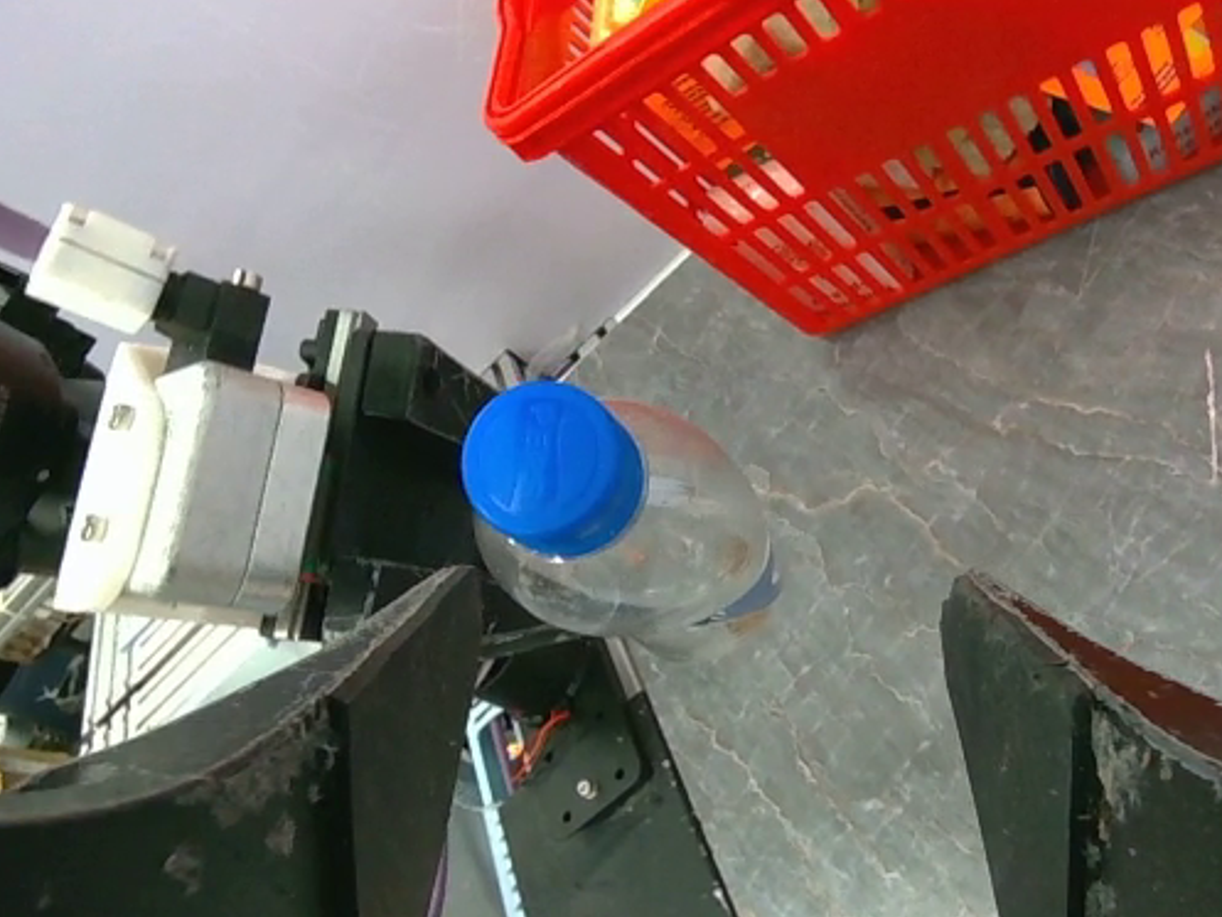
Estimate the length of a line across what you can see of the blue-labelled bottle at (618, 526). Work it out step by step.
Actual span ≈ 5.4 cm
Opposite edges: (593, 633), (648, 406)
Apparent span = √((648 - 593)² + (633 - 406)²) = 234 px
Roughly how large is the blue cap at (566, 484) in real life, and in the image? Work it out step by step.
Actual span ≈ 3.3 cm
Opposite edges: (487, 405), (617, 535)
Apparent span = √((617 - 487)² + (535 - 405)²) = 184 px
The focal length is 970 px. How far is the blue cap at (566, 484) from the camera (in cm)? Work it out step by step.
Distance from the camera = focal length × actual span / apparent span = 970 × 3.3 / 184 = 17.4 cm
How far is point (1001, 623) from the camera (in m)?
0.12
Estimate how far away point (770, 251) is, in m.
0.51
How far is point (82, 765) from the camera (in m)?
0.08
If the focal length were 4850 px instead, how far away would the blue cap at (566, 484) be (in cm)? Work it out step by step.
Distance from the camera = focal length × actual span / apparent span = 4850 × 3.3 / 184 = 87.0 cm
